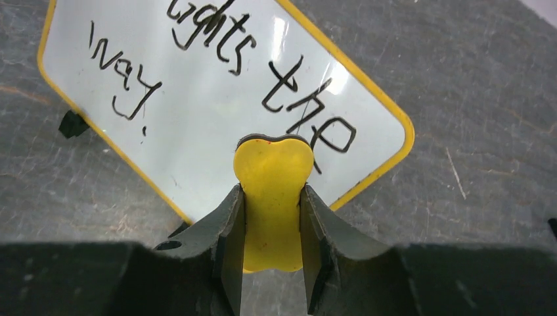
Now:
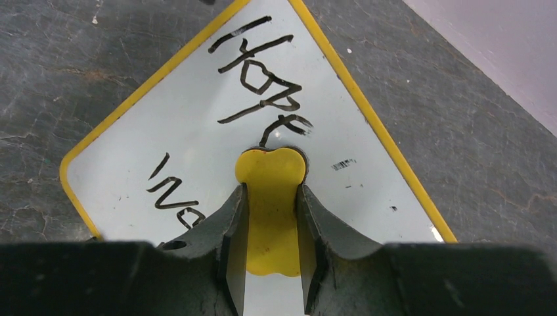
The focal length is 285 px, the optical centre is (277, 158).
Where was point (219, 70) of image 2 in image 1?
out of view
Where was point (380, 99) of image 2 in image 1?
[383, 16]
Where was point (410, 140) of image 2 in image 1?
[411, 54]
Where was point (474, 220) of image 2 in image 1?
[478, 134]
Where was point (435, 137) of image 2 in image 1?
[440, 53]
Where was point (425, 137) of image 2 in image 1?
[429, 53]
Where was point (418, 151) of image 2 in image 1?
[419, 64]
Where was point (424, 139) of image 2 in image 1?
[428, 54]
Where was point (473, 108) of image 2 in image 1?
[493, 30]
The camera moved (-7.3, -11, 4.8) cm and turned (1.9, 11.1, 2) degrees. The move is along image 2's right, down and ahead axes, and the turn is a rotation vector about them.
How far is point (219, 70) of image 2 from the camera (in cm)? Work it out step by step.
Same point in image 1: out of view, so can't triangulate
Depth by eye ≈ 16.6 cm
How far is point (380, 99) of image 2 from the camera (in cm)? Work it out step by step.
Same point in image 1: (383, 16)
Lens distortion: small
With the camera's turn undone = (383, 16) rotated by (-1.9, -11.1, -2) degrees = (318, 32)
Shift in y = 32 - 99 = -67 px
Pixels from centre = 32 - 158 = -126 px
Depth = (focal length × move down - pixels from centre × move ahead) / shift = (285 × (-11) - (-126) × 4.8) / (-67) = (-3135 - (-604.8)) / (-67) = -2530.2 / (-67) = 37.8 cm
